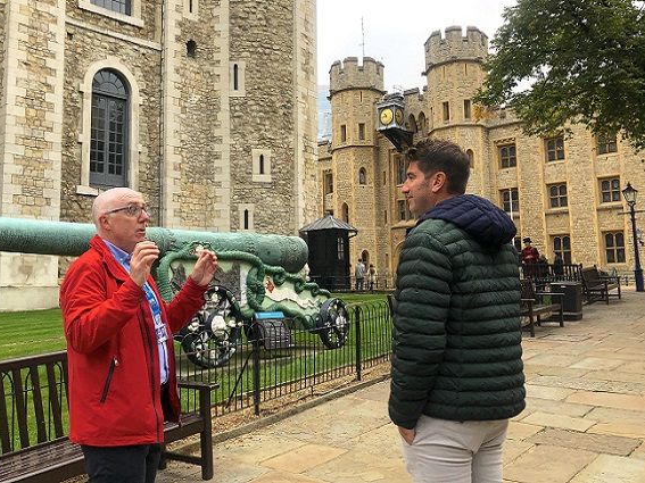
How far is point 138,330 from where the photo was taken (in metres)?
2.20

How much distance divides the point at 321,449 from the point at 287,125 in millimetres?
17967

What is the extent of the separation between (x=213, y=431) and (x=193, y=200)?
15.9 meters

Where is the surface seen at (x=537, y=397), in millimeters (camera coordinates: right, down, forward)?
(2263, 1642, 5876)

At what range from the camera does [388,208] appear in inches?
1726

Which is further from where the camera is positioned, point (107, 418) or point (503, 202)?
point (503, 202)

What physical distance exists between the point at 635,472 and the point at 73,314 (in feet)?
12.1

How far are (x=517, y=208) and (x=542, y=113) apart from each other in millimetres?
22177

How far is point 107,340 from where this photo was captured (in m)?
2.03

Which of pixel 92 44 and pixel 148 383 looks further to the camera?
pixel 92 44

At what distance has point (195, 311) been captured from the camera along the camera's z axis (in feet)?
8.89

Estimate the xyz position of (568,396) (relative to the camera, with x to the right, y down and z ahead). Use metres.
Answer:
(2.60, 1.63, 5.90)

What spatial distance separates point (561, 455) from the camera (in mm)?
4106

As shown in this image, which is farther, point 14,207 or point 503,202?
point 503,202

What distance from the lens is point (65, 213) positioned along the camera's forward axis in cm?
1674

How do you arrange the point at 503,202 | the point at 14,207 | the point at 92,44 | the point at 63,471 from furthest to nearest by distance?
the point at 503,202 > the point at 92,44 > the point at 14,207 > the point at 63,471

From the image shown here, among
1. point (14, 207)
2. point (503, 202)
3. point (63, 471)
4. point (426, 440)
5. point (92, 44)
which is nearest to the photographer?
point (426, 440)

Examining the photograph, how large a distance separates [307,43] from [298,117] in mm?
3300

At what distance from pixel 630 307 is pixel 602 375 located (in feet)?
31.5

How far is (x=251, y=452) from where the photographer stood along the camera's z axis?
4.31 metres

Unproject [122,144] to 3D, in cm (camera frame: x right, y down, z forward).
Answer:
(-682, -329, 1875)

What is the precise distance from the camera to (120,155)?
18.7 meters

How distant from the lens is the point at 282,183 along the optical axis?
819 inches
